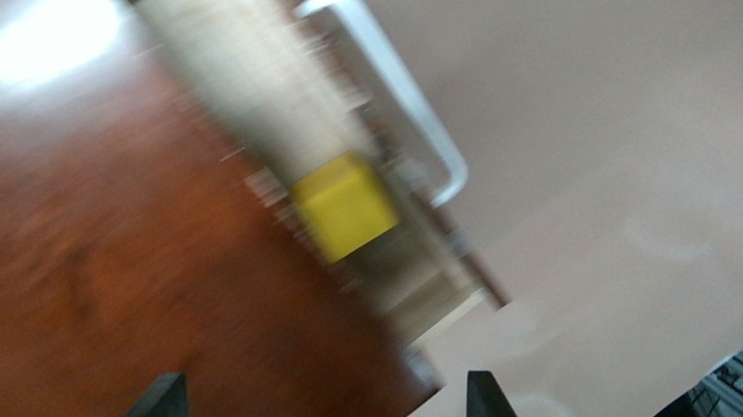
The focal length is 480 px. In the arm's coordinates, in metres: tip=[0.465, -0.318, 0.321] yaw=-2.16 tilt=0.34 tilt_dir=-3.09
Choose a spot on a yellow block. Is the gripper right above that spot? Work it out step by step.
Yellow block: at (346, 207)
Where the gripper would land: (295, 242)
Offset right in the image ~ 0.038 m
Offset up in the image ~ 0.003 m
Image right, in the arm's axes = (cos(yaw), sin(yaw)) = (cos(-2.16), sin(-2.16)) = (-0.556, -0.831)
Image up, in the arm's axes = (-sin(yaw), cos(yaw)) = (0.831, -0.556)
Move = offset right * image right + offset up * image up = 0.038 * (-0.556, -0.831) + 0.003 * (0.831, -0.556) = (-0.019, -0.033) m
Goal = tip + move = (0.465, -0.318) + (-0.019, -0.033) = (0.446, -0.351) m
Length of the move = sqrt((-0.019)**2 + (-0.033)**2) = 0.038 m
Lined up (within 0.02 m)? 0.038 >= 0.02, so no
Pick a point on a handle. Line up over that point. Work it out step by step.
Handle: at (348, 7)
Where the gripper would land: (295, 242)
Offset right in the image ~ 0.047 m
Offset up in the image ~ 0.126 m
Image right, in the arm's axes = (cos(yaw), sin(yaw)) = (cos(-2.16), sin(-2.16)) = (-0.556, -0.831)
Image up, in the arm's axes = (-sin(yaw), cos(yaw)) = (0.831, -0.556)
Move = offset right * image right + offset up * image up = 0.047 * (-0.556, -0.831) + 0.126 * (0.831, -0.556) = (0.079, -0.109) m
Goal = tip + move = (0.465, -0.318) + (0.079, -0.109) = (0.544, -0.427) m
Length of the move = sqrt(0.079**2 + (-0.109)**2) = 0.135 m
Lined up before the move (within 0.02 m)? 0.135 >= 0.02, so no
